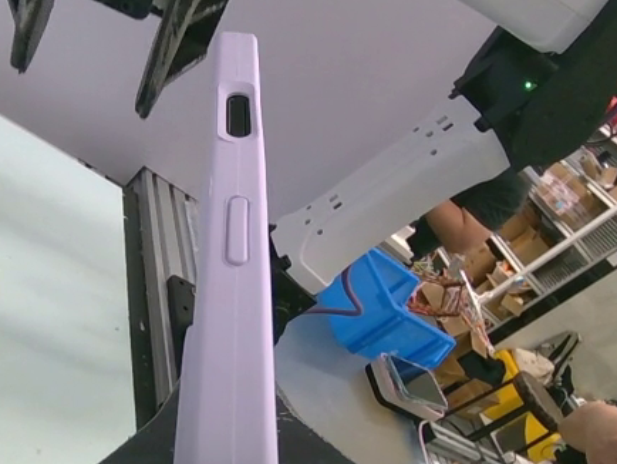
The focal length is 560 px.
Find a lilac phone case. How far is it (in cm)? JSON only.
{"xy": [223, 390], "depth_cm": 7.4}
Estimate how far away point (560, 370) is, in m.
4.14
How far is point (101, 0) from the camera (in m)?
0.24
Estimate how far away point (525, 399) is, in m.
2.65
